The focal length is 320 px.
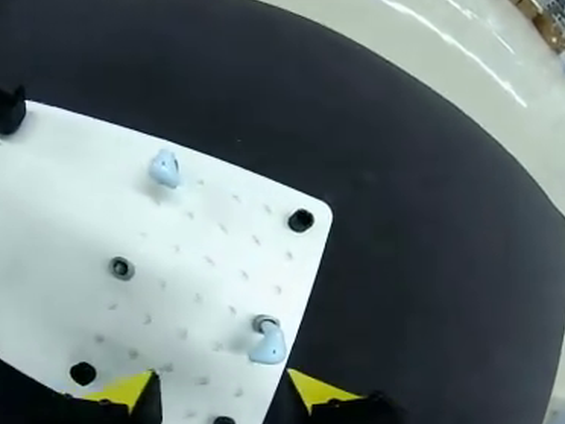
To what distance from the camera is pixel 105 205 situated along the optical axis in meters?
0.160

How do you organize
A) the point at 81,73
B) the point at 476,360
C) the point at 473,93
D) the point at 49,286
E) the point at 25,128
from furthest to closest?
the point at 473,93, the point at 476,360, the point at 81,73, the point at 25,128, the point at 49,286

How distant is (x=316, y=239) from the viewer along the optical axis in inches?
7.50

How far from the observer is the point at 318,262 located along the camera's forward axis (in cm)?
18.7

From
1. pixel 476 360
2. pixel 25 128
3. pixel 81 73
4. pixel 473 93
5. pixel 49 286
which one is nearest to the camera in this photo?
pixel 49 286

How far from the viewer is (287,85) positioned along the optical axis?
9.00 inches

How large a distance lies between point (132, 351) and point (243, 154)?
0.438 ft

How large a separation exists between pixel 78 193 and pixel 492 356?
1.124ft

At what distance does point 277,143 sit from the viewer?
209mm

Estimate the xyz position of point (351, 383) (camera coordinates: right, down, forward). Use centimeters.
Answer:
(4.7, 10.4, 17.7)

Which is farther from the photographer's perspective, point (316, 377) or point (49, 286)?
point (316, 377)

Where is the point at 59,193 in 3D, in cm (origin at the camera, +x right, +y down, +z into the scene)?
(-12.6, -1.5, 15.3)

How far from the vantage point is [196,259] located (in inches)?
6.54

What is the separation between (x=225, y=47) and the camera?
0.740ft

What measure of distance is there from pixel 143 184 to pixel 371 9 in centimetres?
29.4

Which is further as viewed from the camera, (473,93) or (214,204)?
(473,93)

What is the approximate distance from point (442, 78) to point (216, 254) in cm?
30.8

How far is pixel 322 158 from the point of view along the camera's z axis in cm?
21.6

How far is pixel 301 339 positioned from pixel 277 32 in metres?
0.239

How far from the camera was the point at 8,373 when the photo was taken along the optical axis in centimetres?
11.5

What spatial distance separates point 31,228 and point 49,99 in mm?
99

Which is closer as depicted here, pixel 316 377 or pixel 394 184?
pixel 316 377

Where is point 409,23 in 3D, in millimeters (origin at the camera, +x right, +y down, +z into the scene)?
(145, -209, 289)
